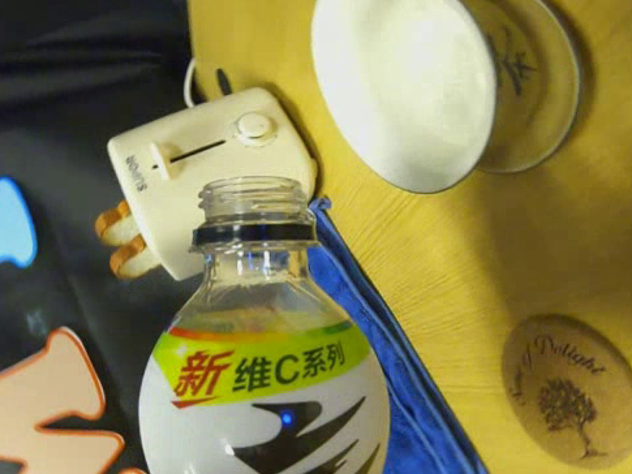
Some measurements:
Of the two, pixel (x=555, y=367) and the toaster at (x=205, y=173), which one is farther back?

the toaster at (x=205, y=173)

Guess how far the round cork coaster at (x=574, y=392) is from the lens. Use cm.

18.0 centimetres

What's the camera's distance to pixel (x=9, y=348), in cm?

52.9 centimetres

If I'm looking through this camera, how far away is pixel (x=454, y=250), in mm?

263 millimetres

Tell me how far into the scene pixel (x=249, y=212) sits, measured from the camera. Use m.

0.096 metres

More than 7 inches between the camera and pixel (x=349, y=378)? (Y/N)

N

